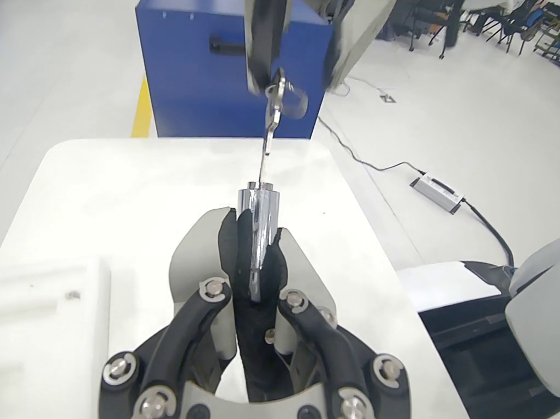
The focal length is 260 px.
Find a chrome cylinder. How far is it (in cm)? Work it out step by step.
Pixel: (260, 200)
Endpoints: (252, 300), (259, 186)
Apparent span = sqrt((259 - 252)^2 + (300 - 186)^2) = 114 px
Real span: about 5.0 cm
Distance = focal length * real span / apparent span = 260 * 5.0 / 114 = 11.4 cm
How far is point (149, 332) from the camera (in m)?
0.323
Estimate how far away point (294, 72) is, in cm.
56.3
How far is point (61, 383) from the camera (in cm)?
25.0
